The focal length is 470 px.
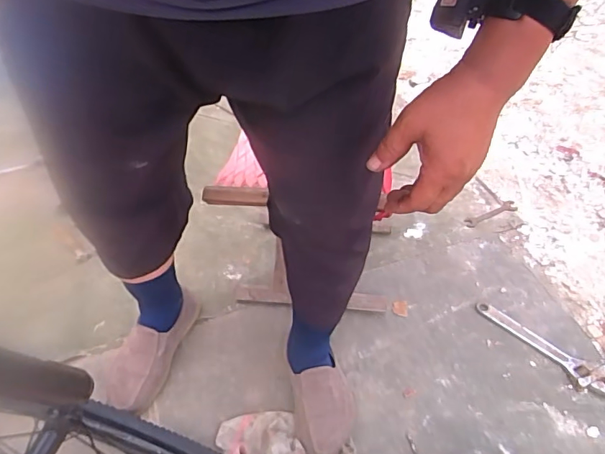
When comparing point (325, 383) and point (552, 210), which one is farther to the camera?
point (552, 210)

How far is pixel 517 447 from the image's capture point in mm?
735

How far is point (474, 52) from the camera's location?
36.7 cm

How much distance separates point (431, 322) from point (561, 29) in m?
0.679

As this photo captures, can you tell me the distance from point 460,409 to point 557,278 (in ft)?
1.318

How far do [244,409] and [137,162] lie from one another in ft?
1.601

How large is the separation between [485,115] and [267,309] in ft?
2.218

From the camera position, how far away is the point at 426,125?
38.5 centimetres

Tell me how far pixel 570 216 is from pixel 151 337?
0.985 metres

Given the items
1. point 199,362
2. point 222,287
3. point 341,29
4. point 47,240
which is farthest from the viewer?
point 47,240

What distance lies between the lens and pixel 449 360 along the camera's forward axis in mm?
859

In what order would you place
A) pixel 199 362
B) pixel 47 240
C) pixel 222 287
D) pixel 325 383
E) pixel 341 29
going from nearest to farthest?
pixel 341 29
pixel 325 383
pixel 199 362
pixel 222 287
pixel 47 240

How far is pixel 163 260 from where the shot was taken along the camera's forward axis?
796 mm

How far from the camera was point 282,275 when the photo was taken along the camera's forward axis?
0.959m

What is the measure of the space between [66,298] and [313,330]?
56.5 cm

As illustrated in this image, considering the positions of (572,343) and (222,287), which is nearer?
(572,343)

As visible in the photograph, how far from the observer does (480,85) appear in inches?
14.35

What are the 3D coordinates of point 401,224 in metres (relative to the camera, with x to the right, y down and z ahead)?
(0.237, -0.005, 1.094)

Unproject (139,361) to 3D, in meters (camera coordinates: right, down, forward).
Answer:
(-0.276, 0.232, 0.861)

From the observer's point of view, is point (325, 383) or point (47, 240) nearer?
point (325, 383)

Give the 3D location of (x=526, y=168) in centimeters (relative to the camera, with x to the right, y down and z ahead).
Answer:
(63.8, -16.6, 126.8)

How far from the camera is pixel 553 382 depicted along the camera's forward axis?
80.5 cm

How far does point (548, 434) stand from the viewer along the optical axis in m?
0.742
